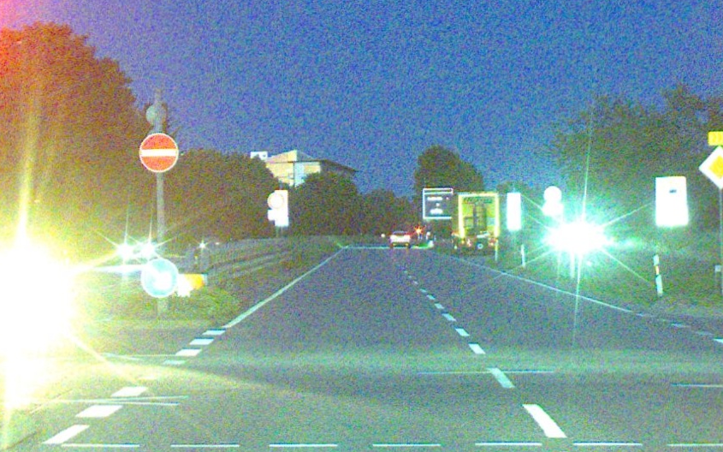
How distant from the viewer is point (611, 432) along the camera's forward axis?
2158 cm

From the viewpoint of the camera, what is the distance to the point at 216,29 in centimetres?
4553

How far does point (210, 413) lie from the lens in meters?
23.7

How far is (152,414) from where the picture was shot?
23629 millimetres

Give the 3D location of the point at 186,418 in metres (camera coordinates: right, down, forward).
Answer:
(-1.40, 1.52, 23.42)

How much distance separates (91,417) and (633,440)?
16.1 feet

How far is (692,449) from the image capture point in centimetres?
2005

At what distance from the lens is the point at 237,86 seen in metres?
45.6

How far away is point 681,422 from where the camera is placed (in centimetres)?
2290

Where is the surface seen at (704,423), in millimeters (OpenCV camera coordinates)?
(2656, 1515, 22678)

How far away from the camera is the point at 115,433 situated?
21.4 meters

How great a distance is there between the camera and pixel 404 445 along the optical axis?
799 inches

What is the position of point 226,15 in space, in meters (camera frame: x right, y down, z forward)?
(-2.09, -3.23, 45.49)
